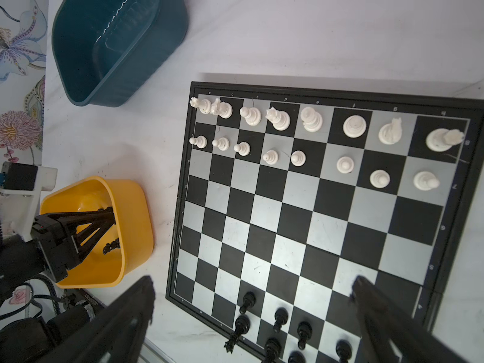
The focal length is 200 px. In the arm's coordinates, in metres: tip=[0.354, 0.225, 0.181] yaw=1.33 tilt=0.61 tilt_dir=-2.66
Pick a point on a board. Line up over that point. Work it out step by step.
Board: pixel (282, 220)
Going straight down, the gripper lands at: (304, 216)
Gap right in the picture ≈ -0.025 m
Gap up in the picture ≈ -0.006 m
Picture right, in the arm's axes = (cos(yaw), sin(yaw)) = (cos(1.33), sin(1.33)) = (0.238, 0.971)
Picture up, in the arm's axes = (-sin(yaw), cos(yaw)) = (-0.971, 0.238)
Move = gap right × picture right + gap up × picture up = -0.025 × (0.238, 0.971) + (-0.006) × (-0.971, 0.238) = (0.000, -0.026) m
New position = tip + move = (0.354, 0.225) + (0.000, -0.026) = (0.354, 0.199) m
Length of the move = √(0.000² + (-0.026)²) = 0.026 m
Lined up before moving (within 0.02 m)? 0.026 ≥ 0.02, so no
